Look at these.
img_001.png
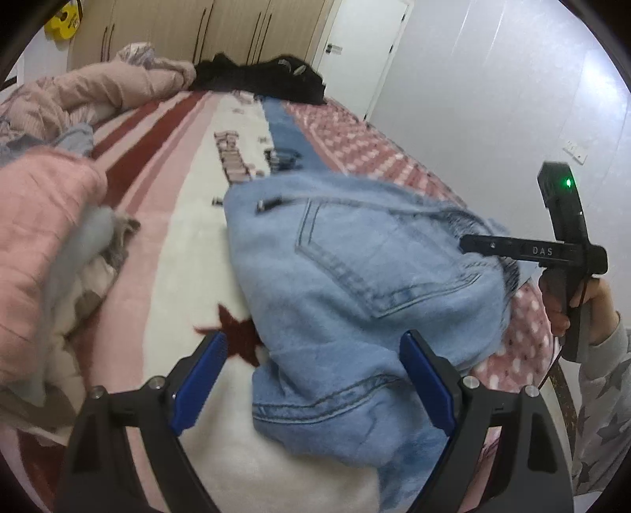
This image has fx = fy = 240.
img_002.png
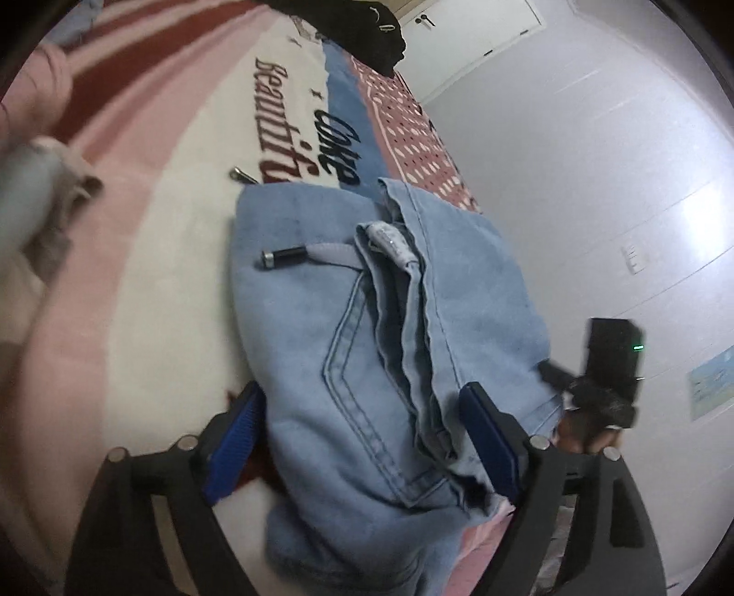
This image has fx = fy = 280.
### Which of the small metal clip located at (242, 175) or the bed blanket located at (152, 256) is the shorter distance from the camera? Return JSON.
{"estimate": "bed blanket"}

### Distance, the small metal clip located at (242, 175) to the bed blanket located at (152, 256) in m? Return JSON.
{"estimate_m": 0.087}

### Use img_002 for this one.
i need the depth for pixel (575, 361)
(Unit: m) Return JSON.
{"estimate_m": 1.226}

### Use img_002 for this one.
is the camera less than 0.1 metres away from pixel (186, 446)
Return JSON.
{"estimate": true}

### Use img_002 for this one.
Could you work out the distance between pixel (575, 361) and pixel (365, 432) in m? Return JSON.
{"estimate_m": 1.640}

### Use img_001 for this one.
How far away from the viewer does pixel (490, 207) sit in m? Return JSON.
{"estimate_m": 1.342}

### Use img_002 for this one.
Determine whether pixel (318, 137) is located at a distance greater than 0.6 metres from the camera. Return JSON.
{"estimate": false}

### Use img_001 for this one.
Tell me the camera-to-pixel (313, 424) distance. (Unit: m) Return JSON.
{"estimate_m": 0.093}

